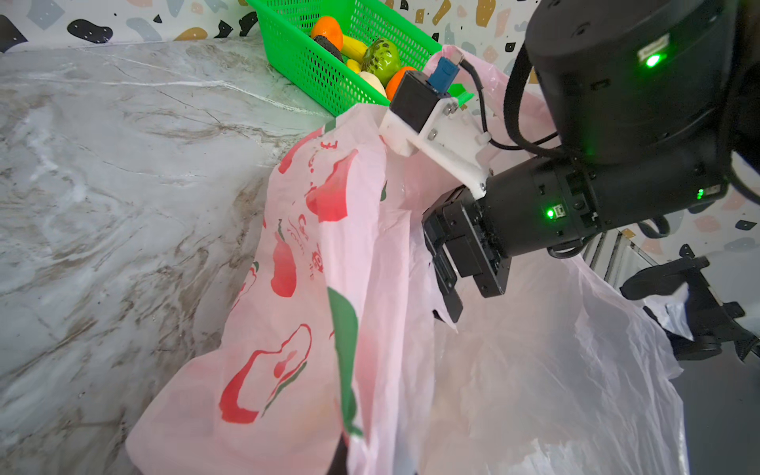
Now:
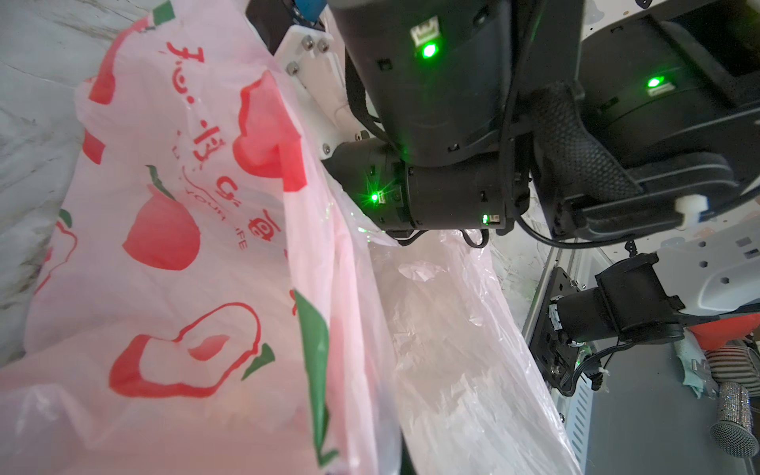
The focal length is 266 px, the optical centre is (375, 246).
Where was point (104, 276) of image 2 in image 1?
[173, 306]
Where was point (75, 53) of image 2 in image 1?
[162, 151]
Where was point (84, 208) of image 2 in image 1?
[162, 258]
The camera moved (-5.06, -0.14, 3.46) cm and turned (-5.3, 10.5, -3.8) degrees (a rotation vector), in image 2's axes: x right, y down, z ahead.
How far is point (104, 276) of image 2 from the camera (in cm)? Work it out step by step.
Match in image 1: (173, 306)
Lens distortion: small
With the camera's turn undone = (173, 306) rotated by (5.3, -10.5, 3.8) degrees = (83, 272)
Shift in x = 83 − 104 = -21 px
Pixels from centre = 83 − 375 = -292 px
Depth = (focal length × move right − pixels from centre × move ahead) ÷ shift = (266 × (-5.06) − (-292) × 3.46) ÷ (-21) = (-1345.96 − (-1010.32)) ÷ (-21) = -335.64 ÷ (-21) = 16.0 cm
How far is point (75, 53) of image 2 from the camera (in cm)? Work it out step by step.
Match in image 1: (162, 151)
Lens distortion: small, but non-square pixels can throw off triangulation
Depth by eye ≈ 21.8 cm
